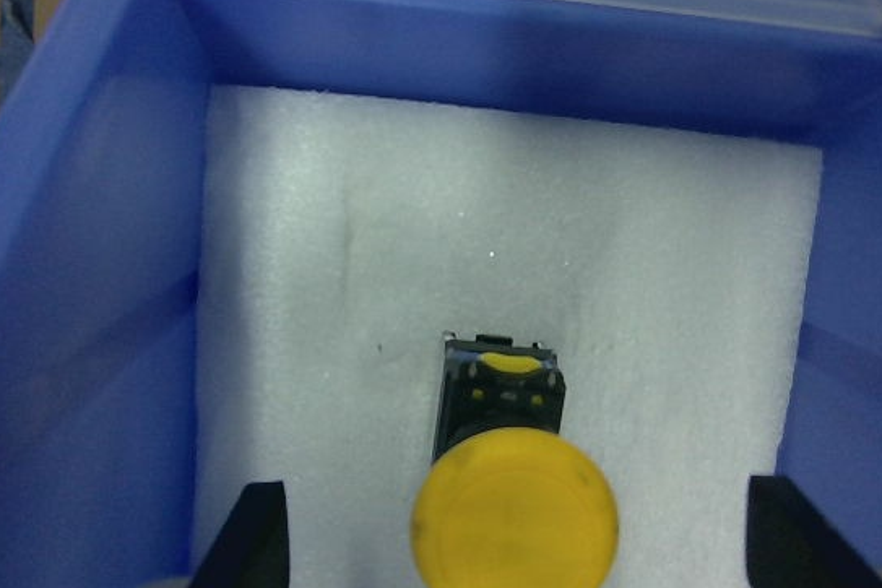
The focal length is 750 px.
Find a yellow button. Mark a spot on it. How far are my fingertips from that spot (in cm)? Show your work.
Where the fingertips would meet: at (511, 498), depth ~ 16.0 cm
Yellow button: at (515, 514), depth ~ 13.5 cm
Ahead = object depth - fingertip depth = 13.5 - 16.0 = -2.5 cm
Right of the fingertips ~ -0.1 cm
Down from the fingertips ~ -0.6 cm
Distance = sqrt(ahead**2 + right**2 + down**2) = sqrt((-2.5)**2 + (-0.1)**2 + (-0.6)**2) = 2.6 cm
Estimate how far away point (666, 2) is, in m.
0.170
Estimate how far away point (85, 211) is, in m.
0.133
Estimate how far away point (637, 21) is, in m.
0.170
